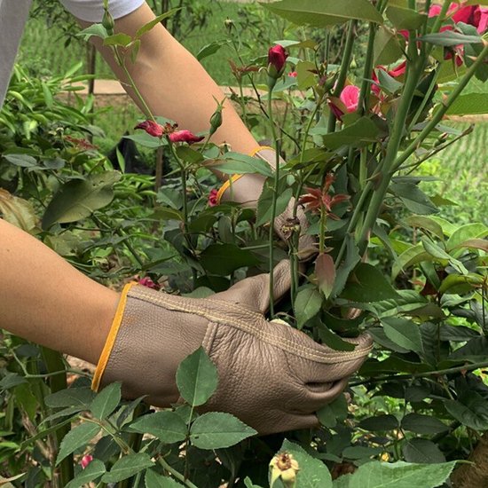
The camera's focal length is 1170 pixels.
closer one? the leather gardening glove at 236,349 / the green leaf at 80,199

the leather gardening glove

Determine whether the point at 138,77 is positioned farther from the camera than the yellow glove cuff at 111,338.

yes

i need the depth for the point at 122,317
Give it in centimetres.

97.0cm

